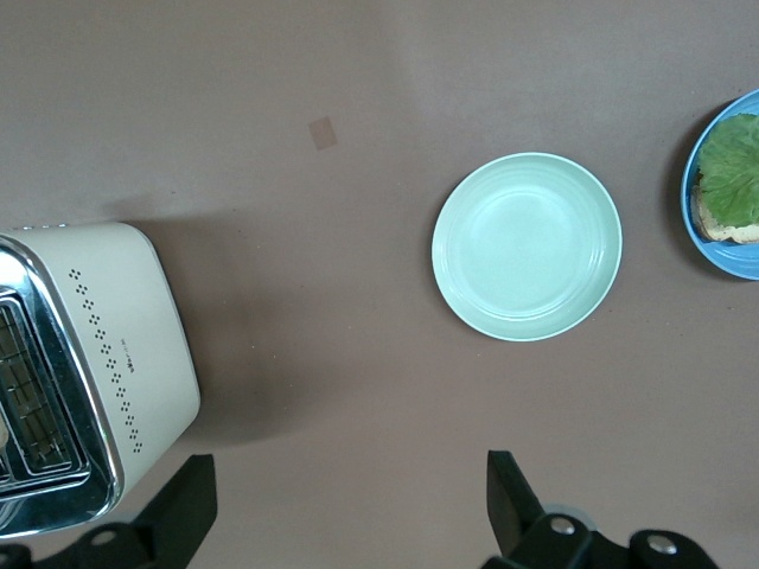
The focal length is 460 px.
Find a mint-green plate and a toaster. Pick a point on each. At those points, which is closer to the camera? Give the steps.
Mint-green plate: pixel (528, 236), depth ≈ 49.6 cm
Toaster: pixel (99, 384), depth ≈ 36.8 cm
Comparison: 36.8 < 49.6
Answer: toaster
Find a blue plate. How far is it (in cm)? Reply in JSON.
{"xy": [737, 260], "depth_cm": 49.2}
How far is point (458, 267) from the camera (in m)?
0.50
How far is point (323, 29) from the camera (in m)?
0.46
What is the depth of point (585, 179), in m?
0.47
